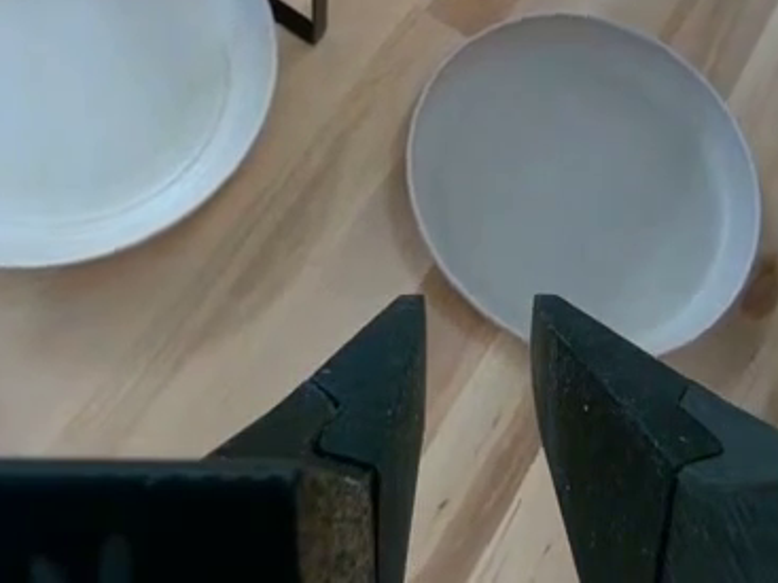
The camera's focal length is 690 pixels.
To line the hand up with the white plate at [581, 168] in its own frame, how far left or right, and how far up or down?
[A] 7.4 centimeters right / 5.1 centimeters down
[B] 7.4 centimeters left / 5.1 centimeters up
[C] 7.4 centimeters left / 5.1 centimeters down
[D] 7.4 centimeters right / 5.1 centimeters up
[A]
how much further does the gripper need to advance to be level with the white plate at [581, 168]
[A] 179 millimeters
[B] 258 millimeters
[B]
